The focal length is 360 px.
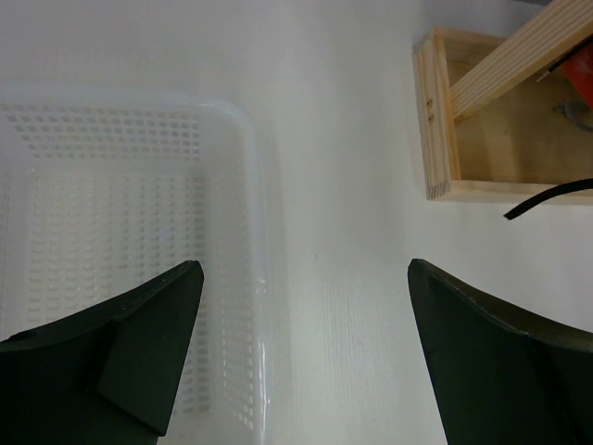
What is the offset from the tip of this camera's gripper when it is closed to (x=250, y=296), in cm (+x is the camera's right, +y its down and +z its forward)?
(-4.5, 4.4, 16.6)

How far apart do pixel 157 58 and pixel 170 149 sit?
0.461 ft

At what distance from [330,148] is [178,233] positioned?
21.8 centimetres

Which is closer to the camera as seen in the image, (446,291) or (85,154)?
(446,291)

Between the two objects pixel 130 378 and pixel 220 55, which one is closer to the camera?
pixel 130 378

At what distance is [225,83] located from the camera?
45.5 centimetres

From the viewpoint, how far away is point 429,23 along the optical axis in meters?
0.560

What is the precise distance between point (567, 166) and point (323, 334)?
47.9 cm

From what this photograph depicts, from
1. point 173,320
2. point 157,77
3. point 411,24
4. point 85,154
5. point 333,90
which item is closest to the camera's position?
point 173,320

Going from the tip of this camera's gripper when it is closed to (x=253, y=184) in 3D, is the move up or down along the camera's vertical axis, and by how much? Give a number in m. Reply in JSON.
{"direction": "up", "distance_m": 0.055}

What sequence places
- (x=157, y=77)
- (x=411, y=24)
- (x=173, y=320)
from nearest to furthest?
(x=173, y=320)
(x=157, y=77)
(x=411, y=24)

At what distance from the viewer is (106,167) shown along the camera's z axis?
392 millimetres

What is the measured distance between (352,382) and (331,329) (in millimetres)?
66

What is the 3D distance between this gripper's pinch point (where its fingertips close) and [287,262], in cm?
28.5

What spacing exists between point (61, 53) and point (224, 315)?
35.3 centimetres

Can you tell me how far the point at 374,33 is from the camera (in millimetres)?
530

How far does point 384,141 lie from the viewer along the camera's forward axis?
498mm

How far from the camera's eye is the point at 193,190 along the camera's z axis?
41.6 cm

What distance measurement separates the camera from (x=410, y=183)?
1.630ft

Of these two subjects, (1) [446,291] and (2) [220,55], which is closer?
(1) [446,291]

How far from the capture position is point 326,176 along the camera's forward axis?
466 millimetres

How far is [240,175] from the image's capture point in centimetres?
34.2

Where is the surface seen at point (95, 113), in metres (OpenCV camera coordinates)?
(-0.186, -0.099, 0.325)

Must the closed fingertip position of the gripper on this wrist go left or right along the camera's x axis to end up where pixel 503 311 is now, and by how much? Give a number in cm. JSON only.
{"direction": "right", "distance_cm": 5.0}

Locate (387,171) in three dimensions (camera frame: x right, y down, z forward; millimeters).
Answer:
(117, -71, 491)

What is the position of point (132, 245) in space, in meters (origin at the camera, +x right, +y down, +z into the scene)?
(-0.181, 0.024, 0.388)

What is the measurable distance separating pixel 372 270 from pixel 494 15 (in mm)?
491
